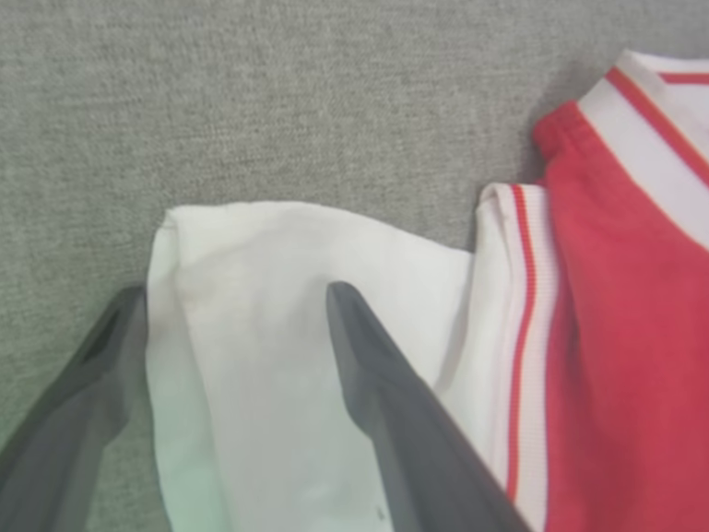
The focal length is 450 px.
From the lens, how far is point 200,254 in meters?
0.098

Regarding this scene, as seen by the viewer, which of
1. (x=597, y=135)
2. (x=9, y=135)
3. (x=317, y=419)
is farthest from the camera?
(x=597, y=135)

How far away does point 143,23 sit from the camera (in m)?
0.093

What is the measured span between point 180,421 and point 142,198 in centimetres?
5.1

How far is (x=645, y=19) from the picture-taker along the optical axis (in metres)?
0.171

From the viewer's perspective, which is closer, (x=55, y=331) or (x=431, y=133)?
(x=55, y=331)

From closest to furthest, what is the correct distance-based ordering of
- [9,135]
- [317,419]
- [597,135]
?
[9,135], [317,419], [597,135]

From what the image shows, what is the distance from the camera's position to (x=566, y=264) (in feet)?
0.436

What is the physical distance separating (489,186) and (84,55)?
0.108m

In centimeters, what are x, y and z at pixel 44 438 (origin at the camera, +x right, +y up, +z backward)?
(-4.5, -2.6, -5.8)

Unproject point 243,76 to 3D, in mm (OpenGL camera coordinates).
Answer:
(-26, 45, -104)

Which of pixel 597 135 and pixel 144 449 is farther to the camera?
pixel 597 135

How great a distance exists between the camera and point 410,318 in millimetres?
123

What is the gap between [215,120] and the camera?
0.100 meters

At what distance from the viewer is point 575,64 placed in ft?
0.504

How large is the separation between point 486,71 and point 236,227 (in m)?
0.087

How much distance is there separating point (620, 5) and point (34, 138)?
0.606 feet

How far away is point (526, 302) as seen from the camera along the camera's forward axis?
0.132m

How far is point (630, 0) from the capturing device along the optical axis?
0.551 feet

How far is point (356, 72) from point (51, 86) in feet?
0.240

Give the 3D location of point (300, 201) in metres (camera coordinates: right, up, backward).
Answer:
(-0.013, 0.016, -0.109)

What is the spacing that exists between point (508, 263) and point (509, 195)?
0.060 feet

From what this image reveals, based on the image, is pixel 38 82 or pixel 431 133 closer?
pixel 38 82
